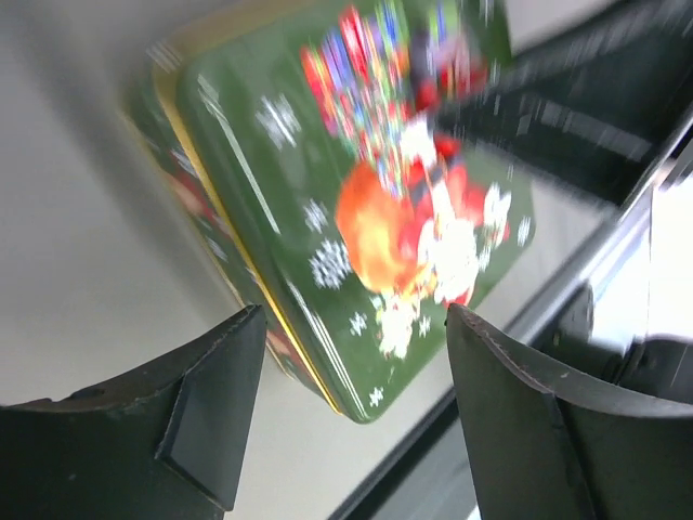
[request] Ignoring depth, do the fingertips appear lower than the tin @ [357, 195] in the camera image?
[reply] yes
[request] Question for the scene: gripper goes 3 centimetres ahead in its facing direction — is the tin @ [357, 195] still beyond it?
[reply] yes
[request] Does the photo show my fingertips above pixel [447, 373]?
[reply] yes
